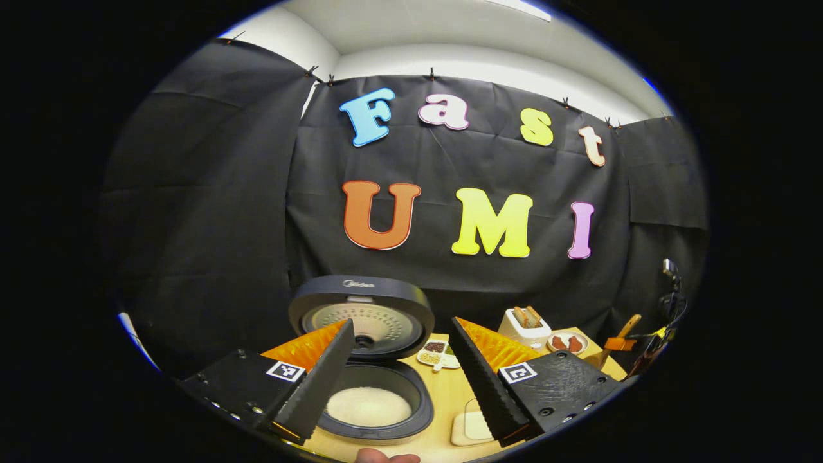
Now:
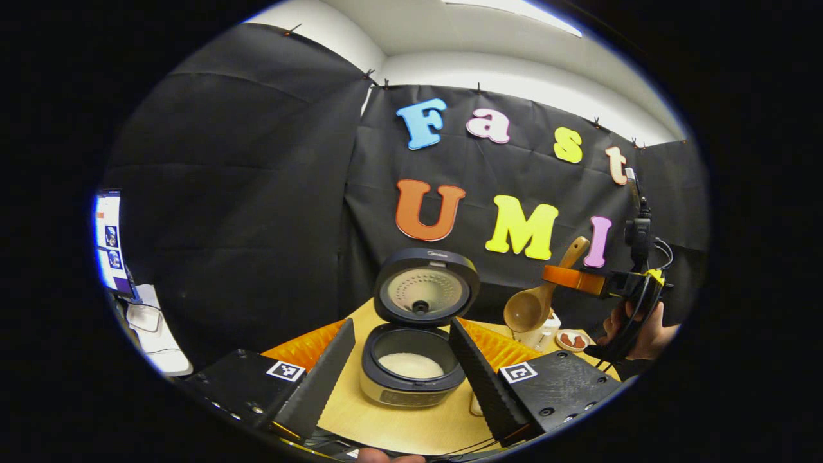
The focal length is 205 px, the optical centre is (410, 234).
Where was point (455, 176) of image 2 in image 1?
[408, 172]
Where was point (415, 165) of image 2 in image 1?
[361, 164]
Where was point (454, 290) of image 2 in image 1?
[400, 322]
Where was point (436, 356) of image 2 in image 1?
[400, 390]
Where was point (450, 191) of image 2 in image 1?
[403, 189]
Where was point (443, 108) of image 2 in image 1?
[392, 98]
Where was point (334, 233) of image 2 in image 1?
[280, 249]
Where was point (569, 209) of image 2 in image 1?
[545, 197]
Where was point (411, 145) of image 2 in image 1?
[357, 142]
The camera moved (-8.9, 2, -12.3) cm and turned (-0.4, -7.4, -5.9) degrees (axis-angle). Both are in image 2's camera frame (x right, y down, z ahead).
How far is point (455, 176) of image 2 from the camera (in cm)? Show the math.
In image 1: (408, 172)
Lens distortion: too large to triangulate
Estimated depth ≈ 92.9 cm
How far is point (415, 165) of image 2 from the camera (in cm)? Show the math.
In image 1: (361, 164)
Lens distortion: too large to triangulate
Estimated depth ≈ 95.7 cm
